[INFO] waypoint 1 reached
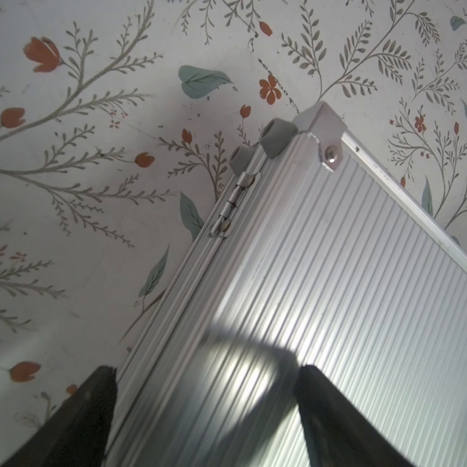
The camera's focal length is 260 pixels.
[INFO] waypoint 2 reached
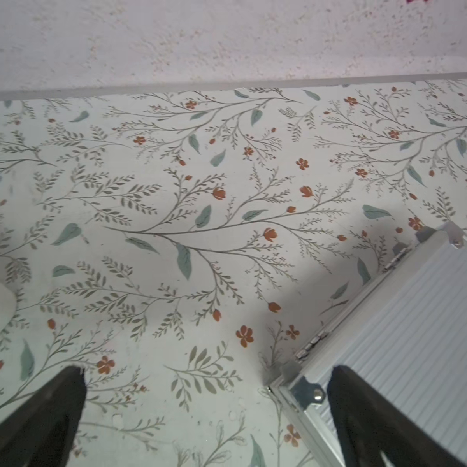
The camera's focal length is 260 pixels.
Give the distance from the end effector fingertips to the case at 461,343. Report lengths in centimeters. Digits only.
19.2
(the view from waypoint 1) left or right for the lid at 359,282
right
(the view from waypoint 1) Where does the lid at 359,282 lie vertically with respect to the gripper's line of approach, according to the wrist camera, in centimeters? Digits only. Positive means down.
-2.2
